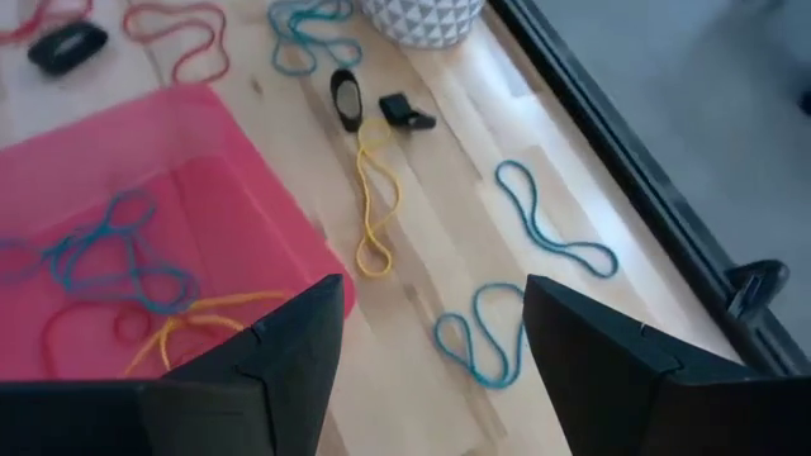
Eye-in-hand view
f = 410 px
Suppose the gripper doesn't move. Would the black strip at (x=769, y=352) need to move left to come in line with it?
Answer:
yes
Would the fingertips end up short of the white plant pot at (x=421, y=23) if the gripper moved forward exactly 200 millimeters?
Answer:
yes
The white plant pot at (x=421, y=23) stays where it is. Does the black strip at (x=769, y=352) need to be moved left or right to reach it?
Answer:
left
After a forward step of 230 millimeters, would the gripper's fingertips sit beyond the black strip at (x=769, y=352)?
Answer:
yes
The black strip at (x=769, y=352) remains still. In the picture, must the white plant pot at (x=421, y=23) travel down or up to get to it?
Answer:
down
